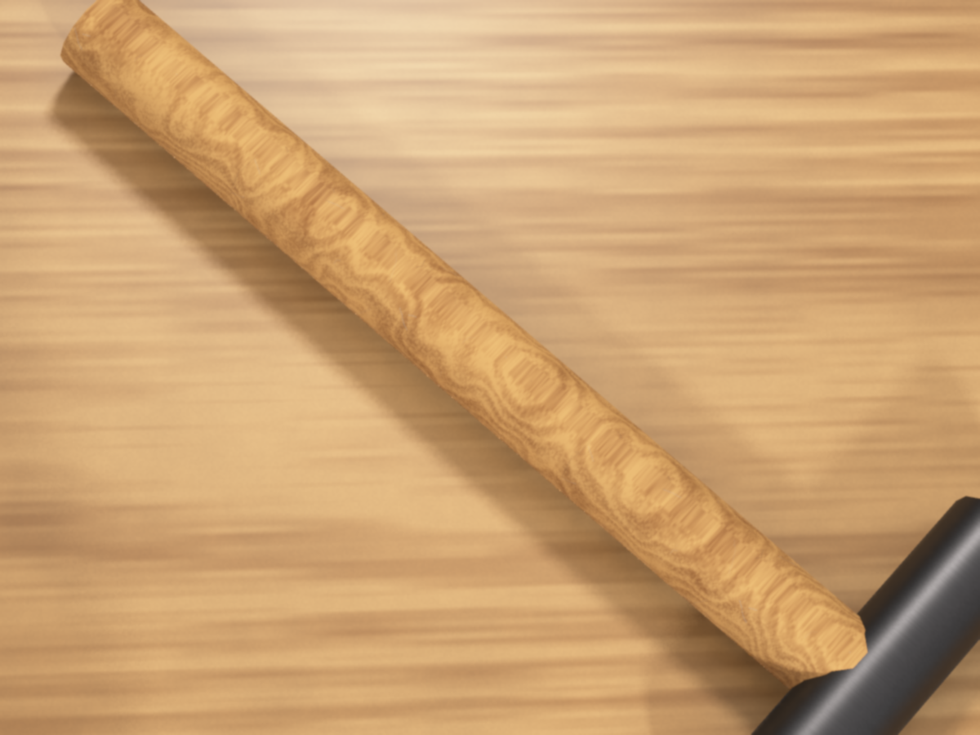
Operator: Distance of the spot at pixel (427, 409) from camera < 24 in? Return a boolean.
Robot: false
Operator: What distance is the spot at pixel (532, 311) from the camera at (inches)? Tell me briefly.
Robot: It's about 33.4 in away.
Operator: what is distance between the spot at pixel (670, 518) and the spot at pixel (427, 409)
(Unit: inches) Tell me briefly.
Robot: 2.8 in
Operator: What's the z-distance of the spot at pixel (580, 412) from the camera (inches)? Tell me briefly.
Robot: I'd say 32.0 in.
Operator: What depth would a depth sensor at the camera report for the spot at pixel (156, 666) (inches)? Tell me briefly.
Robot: Close to 31.5 in.
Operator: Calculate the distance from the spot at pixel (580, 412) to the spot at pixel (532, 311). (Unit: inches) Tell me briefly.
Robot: Just about 1.8 in.
